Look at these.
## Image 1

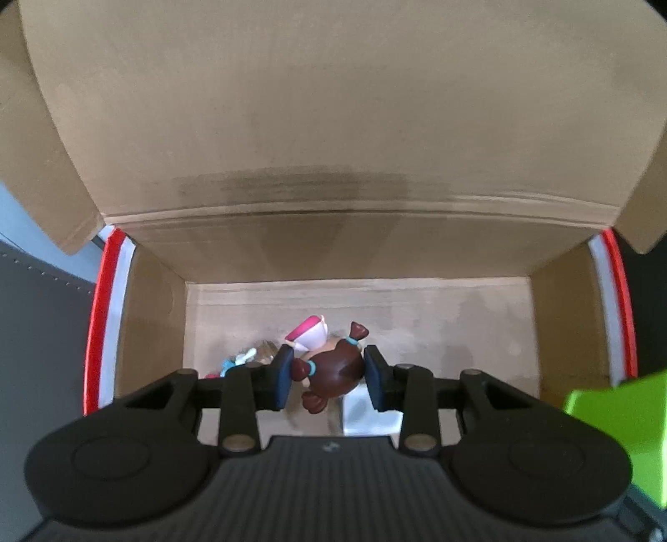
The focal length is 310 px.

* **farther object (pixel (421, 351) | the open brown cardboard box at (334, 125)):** pixel (421, 351)
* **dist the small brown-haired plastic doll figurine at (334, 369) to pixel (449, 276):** 14.3 cm
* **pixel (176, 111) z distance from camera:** 9.4 cm
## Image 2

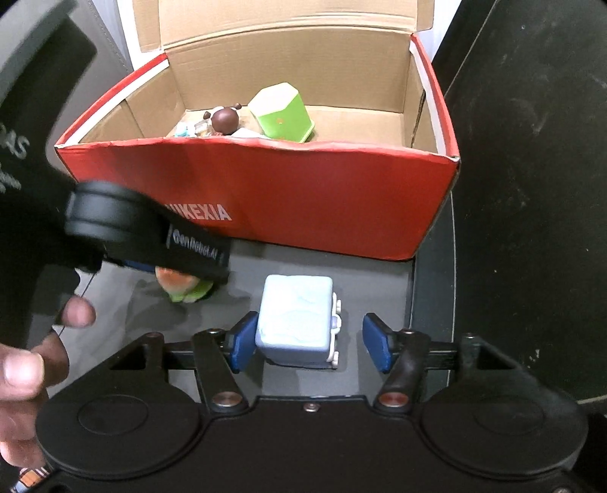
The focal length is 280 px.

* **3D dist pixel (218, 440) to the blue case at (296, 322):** 7.5 cm
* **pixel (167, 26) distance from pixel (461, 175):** 37.1 cm
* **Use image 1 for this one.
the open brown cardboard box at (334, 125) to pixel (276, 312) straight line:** 15.0 cm
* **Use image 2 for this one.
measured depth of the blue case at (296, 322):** 11.9 cm
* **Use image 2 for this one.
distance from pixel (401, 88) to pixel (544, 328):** 27.1 cm
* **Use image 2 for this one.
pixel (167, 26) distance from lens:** 23.1 cm
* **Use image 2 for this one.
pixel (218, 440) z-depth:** 4.5 cm
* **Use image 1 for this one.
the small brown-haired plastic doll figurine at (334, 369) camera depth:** 13.6 cm
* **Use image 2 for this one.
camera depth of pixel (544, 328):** 9.1 cm
